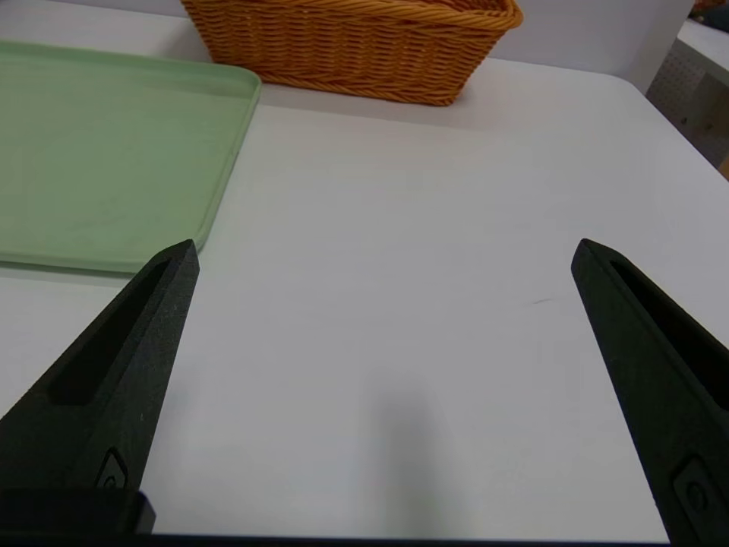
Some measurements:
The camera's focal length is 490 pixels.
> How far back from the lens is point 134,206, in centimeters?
29.0 cm
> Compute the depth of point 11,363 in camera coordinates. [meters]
0.203 m
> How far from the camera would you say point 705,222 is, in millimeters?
370 mm
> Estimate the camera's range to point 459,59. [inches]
16.4 in
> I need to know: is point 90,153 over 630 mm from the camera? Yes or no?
no
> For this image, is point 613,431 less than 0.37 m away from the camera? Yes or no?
yes
